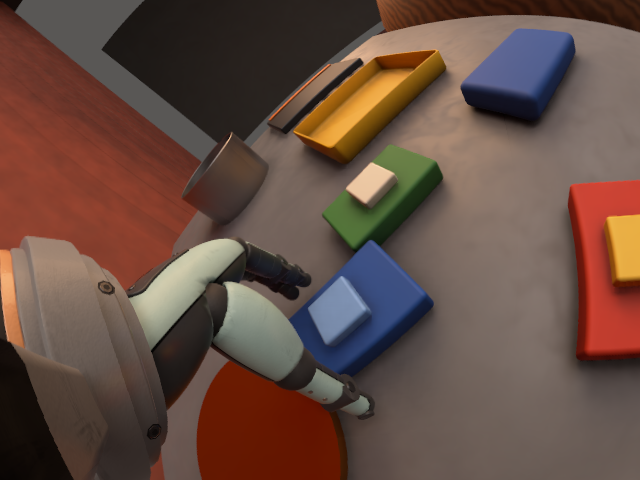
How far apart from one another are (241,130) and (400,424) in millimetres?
5850

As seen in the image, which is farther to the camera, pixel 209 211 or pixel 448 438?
pixel 209 211

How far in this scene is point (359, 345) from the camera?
130 mm

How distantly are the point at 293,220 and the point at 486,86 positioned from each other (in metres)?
0.238

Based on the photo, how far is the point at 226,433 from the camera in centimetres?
16.5

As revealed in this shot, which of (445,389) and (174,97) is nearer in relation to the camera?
(445,389)

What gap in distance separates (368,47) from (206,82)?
17.333 ft

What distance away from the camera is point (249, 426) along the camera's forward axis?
15.6 centimetres

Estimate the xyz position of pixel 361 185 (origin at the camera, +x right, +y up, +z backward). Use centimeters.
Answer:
(3.1, 4.1, -18.6)

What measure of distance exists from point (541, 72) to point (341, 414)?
295mm

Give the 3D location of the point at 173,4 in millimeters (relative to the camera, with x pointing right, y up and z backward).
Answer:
(-3035, 4879, -2916)

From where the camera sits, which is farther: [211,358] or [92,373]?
[211,358]

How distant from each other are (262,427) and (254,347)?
0.438 ft

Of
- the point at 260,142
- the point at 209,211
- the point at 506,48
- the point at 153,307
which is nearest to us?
the point at 153,307

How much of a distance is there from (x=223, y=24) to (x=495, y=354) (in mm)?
6145

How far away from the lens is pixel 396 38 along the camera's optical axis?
0.432 meters

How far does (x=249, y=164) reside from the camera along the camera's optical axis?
15.45 inches

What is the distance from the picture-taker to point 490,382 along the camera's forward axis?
0.090 metres

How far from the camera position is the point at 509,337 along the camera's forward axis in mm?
95

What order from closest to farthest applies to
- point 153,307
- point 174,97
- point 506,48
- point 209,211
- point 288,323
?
point 153,307
point 288,323
point 506,48
point 209,211
point 174,97

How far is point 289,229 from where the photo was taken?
0.277 meters

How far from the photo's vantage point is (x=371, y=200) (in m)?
0.174

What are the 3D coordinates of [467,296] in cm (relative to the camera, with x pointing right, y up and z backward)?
(8.3, -3.2, -12.2)
